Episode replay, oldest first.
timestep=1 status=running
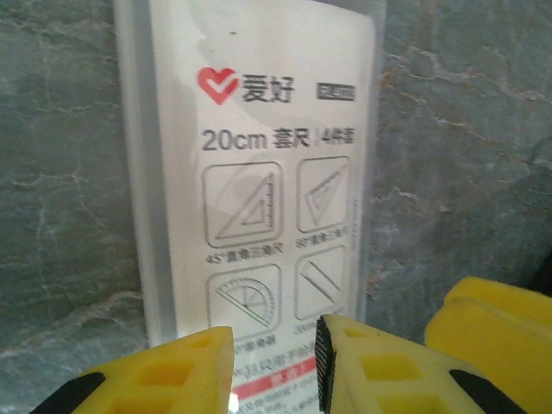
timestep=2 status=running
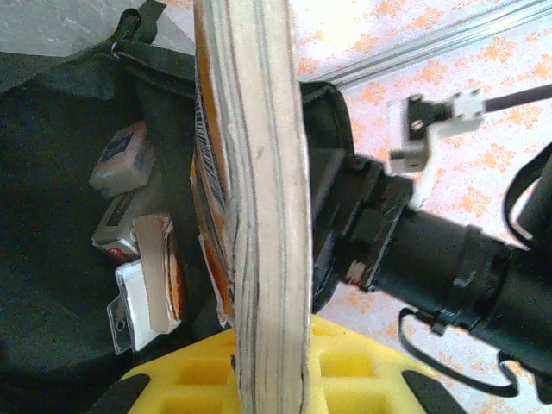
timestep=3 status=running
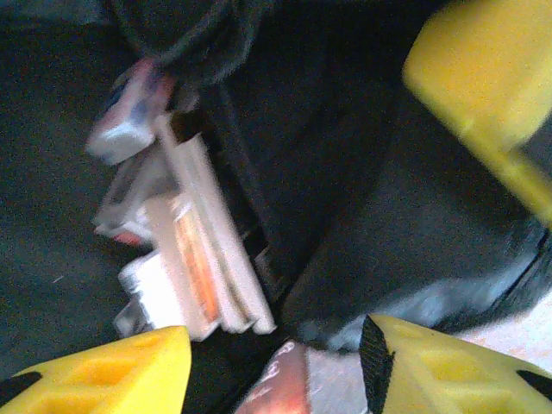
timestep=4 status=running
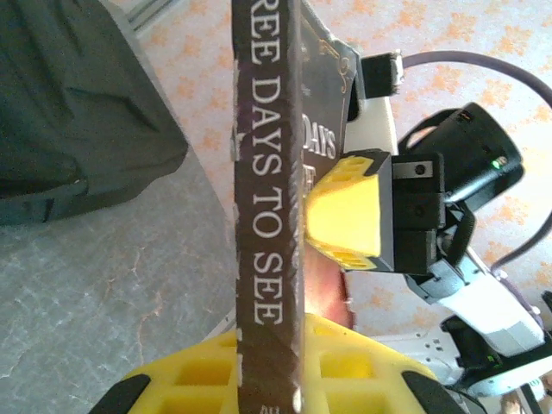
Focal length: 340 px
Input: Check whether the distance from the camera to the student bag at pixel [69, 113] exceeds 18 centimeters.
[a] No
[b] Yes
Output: [b] Yes
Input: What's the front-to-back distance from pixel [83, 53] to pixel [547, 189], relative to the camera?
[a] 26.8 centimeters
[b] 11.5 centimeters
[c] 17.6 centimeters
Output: [a] 26.8 centimeters
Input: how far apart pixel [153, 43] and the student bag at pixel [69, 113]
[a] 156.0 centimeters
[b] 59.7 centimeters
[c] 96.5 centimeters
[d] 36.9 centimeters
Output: [b] 59.7 centimeters
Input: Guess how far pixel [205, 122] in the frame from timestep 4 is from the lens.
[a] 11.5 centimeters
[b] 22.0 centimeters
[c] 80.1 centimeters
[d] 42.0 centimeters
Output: [c] 80.1 centimeters
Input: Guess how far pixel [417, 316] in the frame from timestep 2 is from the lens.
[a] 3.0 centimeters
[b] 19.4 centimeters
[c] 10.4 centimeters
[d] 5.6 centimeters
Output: [b] 19.4 centimeters
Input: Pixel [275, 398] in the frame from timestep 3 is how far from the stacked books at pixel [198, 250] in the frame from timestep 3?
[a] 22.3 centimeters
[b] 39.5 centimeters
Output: [a] 22.3 centimeters
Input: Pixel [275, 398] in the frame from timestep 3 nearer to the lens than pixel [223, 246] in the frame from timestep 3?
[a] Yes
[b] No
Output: [b] No
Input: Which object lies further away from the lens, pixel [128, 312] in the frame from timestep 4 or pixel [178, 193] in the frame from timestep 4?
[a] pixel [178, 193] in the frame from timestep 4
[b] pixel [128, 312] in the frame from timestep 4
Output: [a] pixel [178, 193] in the frame from timestep 4
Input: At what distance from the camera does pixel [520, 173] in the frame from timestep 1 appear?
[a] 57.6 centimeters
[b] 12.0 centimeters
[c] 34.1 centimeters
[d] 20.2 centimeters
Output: [d] 20.2 centimeters
